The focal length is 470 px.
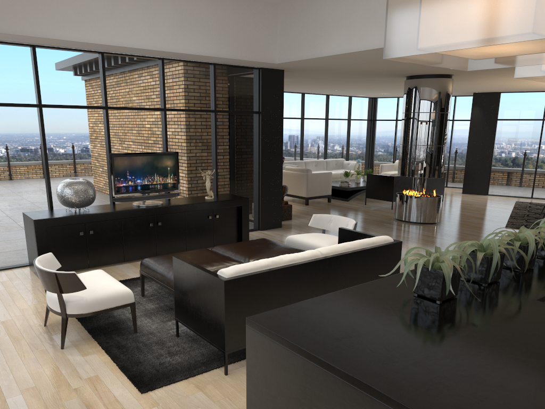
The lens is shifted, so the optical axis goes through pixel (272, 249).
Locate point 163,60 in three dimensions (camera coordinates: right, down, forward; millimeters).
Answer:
(-1562, -2691, 6709)

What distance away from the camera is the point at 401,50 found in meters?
1.58

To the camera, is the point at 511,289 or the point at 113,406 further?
the point at 113,406

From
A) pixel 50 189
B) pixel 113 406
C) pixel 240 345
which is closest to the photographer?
pixel 113 406

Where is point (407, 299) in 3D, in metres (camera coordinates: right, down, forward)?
(0.61, 0.22, 2.11)

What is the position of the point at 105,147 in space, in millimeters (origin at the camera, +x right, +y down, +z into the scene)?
(-2319, -1417, 6510)

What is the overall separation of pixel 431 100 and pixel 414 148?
0.90 m

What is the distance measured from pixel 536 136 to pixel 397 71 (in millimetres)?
6325

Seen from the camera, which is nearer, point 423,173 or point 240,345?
point 240,345

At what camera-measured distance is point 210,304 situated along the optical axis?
3.54 m

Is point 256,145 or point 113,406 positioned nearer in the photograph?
point 113,406

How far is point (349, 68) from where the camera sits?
25.2ft

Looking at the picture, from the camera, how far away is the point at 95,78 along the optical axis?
625cm

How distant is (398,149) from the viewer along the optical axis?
15285mm

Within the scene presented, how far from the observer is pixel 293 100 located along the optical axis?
525 inches

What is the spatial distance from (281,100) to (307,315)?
22.2 feet

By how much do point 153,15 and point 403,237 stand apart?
509 cm

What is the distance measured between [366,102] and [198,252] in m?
11.8

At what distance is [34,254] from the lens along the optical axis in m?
5.69

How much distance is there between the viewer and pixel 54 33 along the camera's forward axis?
5.28 meters

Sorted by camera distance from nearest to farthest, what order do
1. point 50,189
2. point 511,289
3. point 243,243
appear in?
point 511,289 < point 243,243 < point 50,189

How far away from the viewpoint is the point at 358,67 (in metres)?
7.55

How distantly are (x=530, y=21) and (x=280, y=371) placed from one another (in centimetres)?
135
